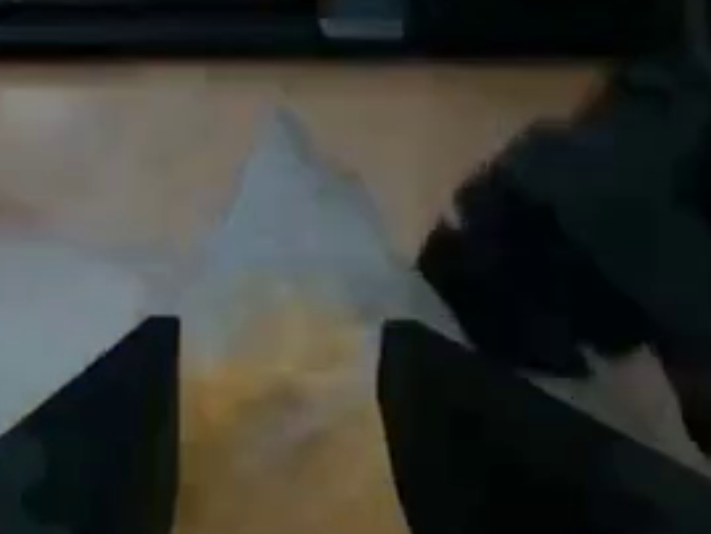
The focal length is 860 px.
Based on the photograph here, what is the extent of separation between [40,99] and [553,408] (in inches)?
18.92

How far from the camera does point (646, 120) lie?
0.206 m

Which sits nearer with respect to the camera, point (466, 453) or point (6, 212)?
point (466, 453)

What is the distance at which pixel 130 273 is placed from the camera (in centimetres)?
39.2

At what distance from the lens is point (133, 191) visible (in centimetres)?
43.7

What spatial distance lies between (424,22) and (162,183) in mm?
188

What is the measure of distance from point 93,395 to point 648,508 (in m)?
0.047

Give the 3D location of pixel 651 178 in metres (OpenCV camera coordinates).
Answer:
(0.064, -0.020, 0.201)

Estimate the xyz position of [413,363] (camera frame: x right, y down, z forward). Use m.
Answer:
(0.006, 0.010, 0.096)

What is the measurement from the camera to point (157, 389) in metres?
0.083

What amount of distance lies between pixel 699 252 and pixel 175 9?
1.408 feet

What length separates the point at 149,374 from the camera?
85 millimetres

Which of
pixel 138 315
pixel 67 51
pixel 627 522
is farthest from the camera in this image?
pixel 67 51

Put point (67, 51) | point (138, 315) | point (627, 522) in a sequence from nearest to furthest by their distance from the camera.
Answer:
point (627, 522), point (138, 315), point (67, 51)

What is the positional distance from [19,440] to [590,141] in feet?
0.537

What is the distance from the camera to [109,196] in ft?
1.422

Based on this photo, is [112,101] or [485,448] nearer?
[485,448]

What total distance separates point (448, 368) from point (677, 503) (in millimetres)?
29

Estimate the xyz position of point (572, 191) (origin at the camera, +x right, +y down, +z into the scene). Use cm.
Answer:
(4.7, -1.7, 20.1)

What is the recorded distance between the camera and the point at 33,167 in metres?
0.452

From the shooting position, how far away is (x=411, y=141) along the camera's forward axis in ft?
1.523

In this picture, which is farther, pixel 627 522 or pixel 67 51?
pixel 67 51

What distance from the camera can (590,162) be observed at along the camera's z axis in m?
0.202
